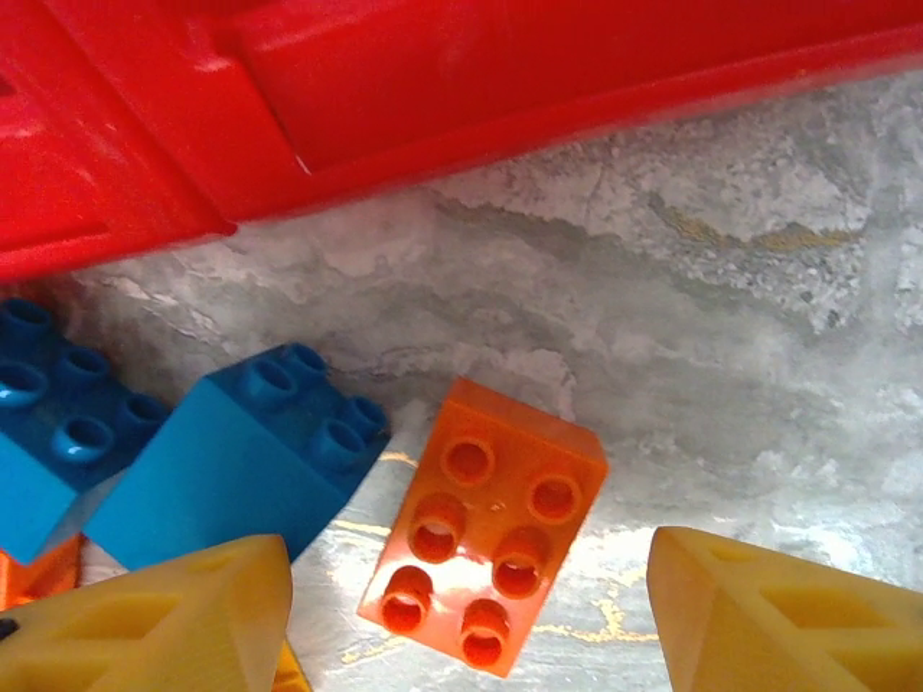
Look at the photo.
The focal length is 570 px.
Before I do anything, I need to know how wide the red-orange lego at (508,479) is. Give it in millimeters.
Close to 31 millimetres.
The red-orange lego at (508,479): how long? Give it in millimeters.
It's about 50 millimetres long.
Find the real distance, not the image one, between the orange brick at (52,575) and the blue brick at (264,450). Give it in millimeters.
It comes to 74 millimetres.
